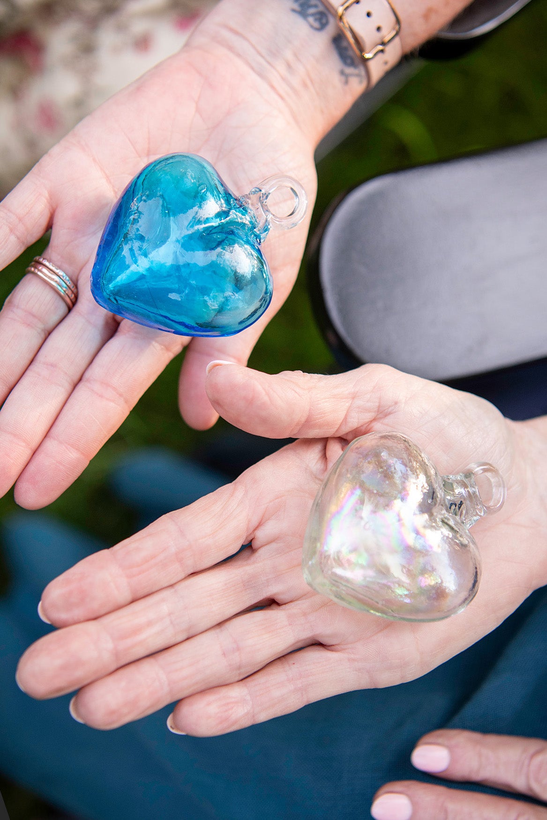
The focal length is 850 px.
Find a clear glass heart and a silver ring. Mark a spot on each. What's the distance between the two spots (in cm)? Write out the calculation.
Clear glass heart: at (398, 531), depth ≈ 25.3 cm
Silver ring: at (55, 279), depth ≈ 30.1 cm
Offset in the image plane ≈ 14.0 cm
Depth offset = 30.1 - 25.3 = 4.8 cm
Straight-line distance = sqrt(offset in the image plane^2 + depth offset^2) = sqrt(14.0^2 + 4.8^2) = 14.8 cm
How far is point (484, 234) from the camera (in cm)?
32.7
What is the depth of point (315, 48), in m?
0.342
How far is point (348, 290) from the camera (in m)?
0.323
